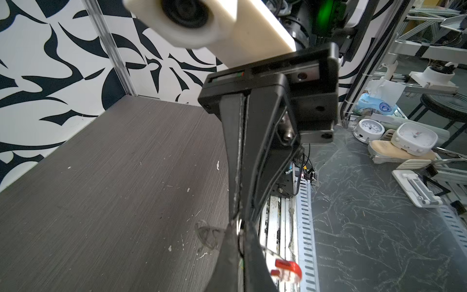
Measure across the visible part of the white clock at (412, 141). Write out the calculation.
Physical size ≈ 10.0 cm
Endpoints: (407, 152), (421, 125)
Apparent size = √((421 − 407)² + (152 − 125)²) = 30 px
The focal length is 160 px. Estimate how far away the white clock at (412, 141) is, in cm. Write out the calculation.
Depth = focal length × physical size / apparent size = 160 × 10.0 / 30 = 53.3 cm
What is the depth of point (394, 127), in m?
0.571
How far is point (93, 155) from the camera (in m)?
0.542
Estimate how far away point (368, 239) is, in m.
0.382
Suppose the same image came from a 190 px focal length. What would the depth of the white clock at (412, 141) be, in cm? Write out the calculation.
Depth = focal length × physical size / apparent size = 190 × 10.0 / 30 = 63.3 cm
